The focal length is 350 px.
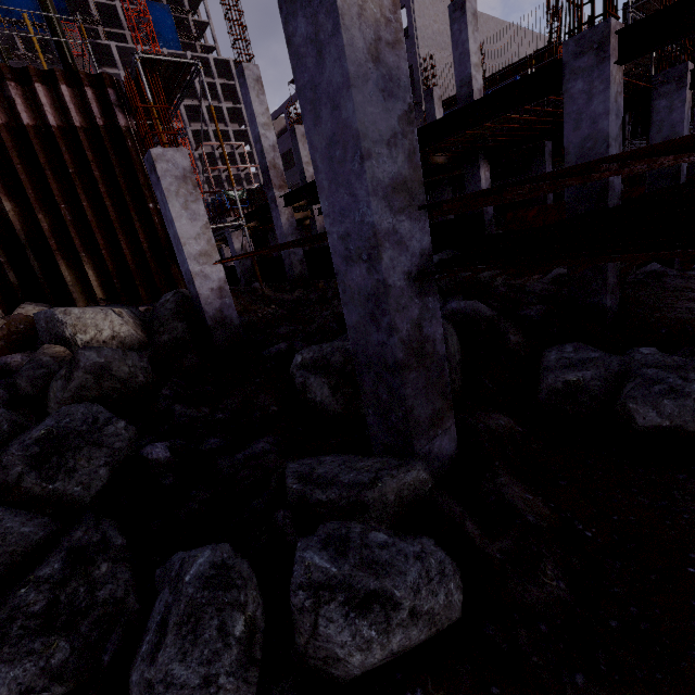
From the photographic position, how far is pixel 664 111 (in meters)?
8.03

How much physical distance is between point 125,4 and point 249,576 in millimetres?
90754

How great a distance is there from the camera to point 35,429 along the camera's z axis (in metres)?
3.23

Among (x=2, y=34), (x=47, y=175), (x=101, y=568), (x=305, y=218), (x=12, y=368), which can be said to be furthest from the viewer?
(x=2, y=34)

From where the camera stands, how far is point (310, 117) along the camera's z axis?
266 centimetres

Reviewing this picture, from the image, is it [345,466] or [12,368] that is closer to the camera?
[345,466]

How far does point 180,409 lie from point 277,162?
35.0ft

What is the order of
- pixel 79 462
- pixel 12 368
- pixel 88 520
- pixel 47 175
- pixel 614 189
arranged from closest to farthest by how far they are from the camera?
pixel 88 520 → pixel 79 462 → pixel 614 189 → pixel 12 368 → pixel 47 175

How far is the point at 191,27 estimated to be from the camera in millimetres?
65375

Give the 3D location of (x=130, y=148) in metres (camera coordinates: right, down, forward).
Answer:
(-5.90, -5.43, 9.47)

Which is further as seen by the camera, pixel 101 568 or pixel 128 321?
pixel 128 321

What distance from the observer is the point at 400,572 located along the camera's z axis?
1.78 metres

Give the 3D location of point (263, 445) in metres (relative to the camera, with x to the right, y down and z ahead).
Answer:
(-0.95, 1.11, 3.93)

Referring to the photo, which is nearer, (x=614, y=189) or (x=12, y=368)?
(x=614, y=189)

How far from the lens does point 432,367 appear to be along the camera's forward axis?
3.12 m

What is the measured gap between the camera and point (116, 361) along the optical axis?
4.67 meters

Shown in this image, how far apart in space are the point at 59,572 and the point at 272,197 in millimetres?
12530

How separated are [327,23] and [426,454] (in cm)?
334

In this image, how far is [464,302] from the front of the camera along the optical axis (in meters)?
6.55

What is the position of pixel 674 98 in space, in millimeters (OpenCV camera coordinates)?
(7387, -5623, 7840)

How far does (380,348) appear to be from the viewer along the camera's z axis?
296cm

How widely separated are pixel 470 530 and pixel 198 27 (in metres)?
96.8

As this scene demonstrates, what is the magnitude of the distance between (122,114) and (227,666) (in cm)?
1219
